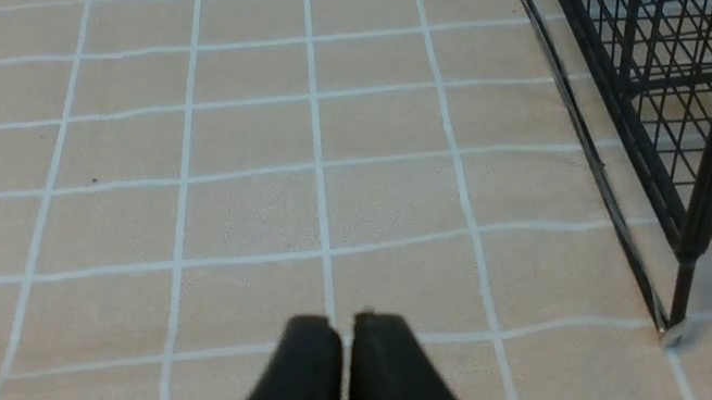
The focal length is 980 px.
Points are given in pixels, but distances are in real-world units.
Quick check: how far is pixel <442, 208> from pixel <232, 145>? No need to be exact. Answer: About 0.08 metres
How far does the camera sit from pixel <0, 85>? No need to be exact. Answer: About 0.38 metres
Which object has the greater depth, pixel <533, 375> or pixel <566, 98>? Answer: Pixel <566, 98>
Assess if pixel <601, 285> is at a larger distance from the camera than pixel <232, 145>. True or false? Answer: False
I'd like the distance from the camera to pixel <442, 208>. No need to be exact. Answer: About 0.32 metres
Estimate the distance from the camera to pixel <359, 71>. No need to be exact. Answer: About 0.38 metres
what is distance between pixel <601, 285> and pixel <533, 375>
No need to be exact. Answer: About 0.04 metres
